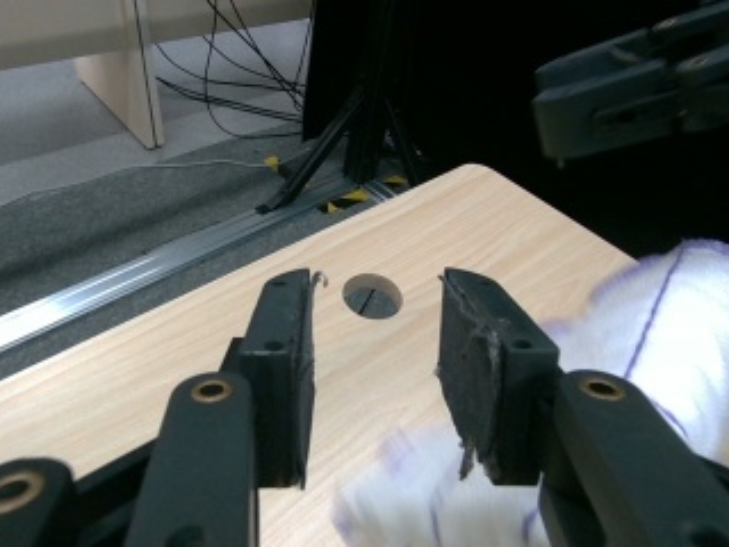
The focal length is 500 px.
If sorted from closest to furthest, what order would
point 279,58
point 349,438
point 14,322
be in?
point 349,438 < point 14,322 < point 279,58

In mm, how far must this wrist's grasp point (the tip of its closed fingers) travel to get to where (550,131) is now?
110

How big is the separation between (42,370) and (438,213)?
360 millimetres

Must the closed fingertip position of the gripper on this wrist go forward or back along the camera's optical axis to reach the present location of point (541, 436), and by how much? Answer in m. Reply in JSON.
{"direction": "back", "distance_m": 0.037}

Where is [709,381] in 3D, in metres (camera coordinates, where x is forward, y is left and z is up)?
(0.134, -0.091, -0.029)

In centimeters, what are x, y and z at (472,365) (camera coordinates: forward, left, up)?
(8.8, -1.9, -1.6)

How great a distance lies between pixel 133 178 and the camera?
1.39 metres

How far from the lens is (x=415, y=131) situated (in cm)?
138.5

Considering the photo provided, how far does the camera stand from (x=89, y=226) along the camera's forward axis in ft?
4.05

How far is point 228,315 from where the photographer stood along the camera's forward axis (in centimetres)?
36.5

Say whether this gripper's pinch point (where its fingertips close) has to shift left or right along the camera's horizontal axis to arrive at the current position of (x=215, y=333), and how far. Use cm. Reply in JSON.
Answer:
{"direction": "left", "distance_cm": 11.2}

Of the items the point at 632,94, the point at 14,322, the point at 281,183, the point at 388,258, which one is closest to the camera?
the point at 632,94

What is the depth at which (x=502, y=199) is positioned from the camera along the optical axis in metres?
0.53

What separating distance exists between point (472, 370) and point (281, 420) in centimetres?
3.4

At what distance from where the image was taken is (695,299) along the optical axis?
15.1cm

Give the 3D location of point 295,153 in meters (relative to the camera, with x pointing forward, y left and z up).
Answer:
(1.610, 0.230, 0.392)

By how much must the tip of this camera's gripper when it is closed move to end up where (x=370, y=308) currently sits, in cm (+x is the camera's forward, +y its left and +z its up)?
(29.0, 0.0, -2.1)

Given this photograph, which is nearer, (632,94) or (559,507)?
(559,507)

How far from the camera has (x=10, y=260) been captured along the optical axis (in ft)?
3.65

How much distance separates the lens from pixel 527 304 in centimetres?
42.7

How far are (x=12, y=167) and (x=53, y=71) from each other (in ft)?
1.94

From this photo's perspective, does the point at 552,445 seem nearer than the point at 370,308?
Yes

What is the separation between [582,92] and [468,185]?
367mm

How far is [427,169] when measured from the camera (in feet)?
4.60

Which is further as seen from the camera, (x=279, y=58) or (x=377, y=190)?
(x=279, y=58)

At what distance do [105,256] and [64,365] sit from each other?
3.195 ft
